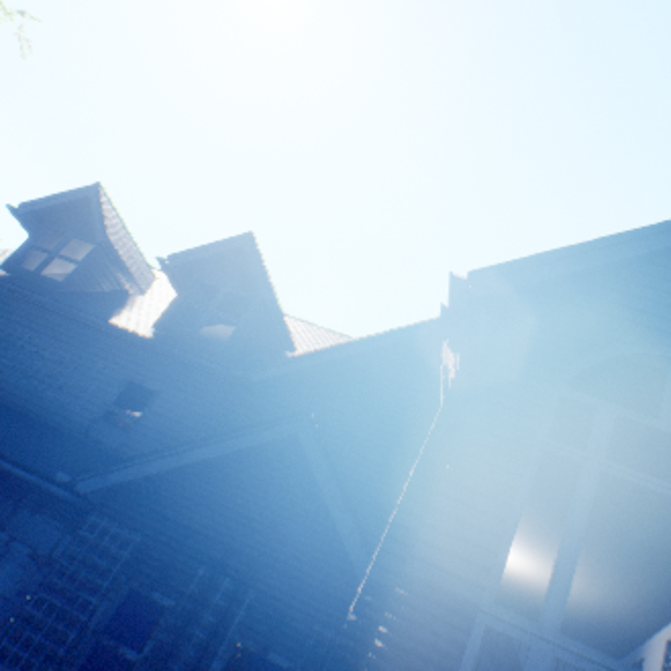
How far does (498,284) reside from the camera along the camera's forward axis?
7602mm

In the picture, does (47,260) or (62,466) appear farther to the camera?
(47,260)

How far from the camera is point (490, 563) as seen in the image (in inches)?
257

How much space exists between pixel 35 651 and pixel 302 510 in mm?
4044

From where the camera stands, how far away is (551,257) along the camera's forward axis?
7576mm

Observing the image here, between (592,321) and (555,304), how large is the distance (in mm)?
492

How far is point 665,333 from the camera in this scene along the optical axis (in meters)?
7.47

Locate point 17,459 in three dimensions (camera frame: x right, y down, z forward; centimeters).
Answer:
(-586, 223, 1376)

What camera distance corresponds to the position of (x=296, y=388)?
1500 cm

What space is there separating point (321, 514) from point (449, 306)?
14.7ft

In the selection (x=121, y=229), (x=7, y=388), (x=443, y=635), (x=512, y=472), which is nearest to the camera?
(x=443, y=635)

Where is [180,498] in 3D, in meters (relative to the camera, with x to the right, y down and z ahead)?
(-2.38, 2.54, 11.41)

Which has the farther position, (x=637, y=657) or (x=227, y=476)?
(x=637, y=657)

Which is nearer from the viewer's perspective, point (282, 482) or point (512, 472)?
point (512, 472)

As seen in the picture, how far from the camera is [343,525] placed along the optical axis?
33.4 feet

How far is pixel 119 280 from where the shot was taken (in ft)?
64.3

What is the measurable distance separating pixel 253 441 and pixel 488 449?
498 cm

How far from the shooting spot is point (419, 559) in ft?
21.9

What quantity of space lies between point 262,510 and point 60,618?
3.10 meters

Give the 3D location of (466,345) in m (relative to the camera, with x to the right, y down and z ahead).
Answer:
(1.80, 0.12, 8.75)

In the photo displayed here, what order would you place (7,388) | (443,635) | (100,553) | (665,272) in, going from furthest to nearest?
(7,388), (100,553), (665,272), (443,635)

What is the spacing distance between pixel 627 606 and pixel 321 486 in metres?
9.34

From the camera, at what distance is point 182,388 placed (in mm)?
15479
